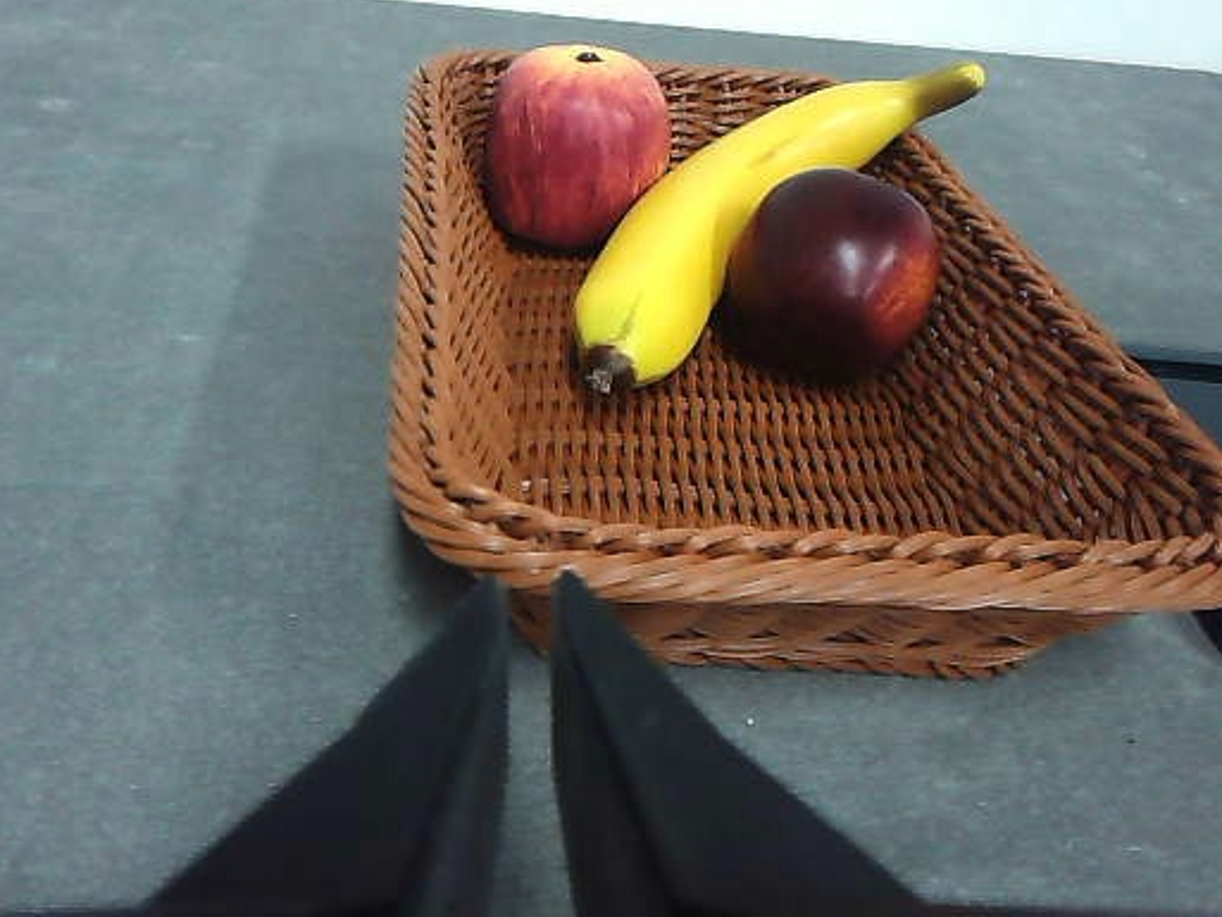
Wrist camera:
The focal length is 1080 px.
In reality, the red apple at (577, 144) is 6.6 cm wide.
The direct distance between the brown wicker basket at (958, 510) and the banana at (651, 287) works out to 10.9 cm.
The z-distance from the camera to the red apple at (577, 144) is 37.9 cm.
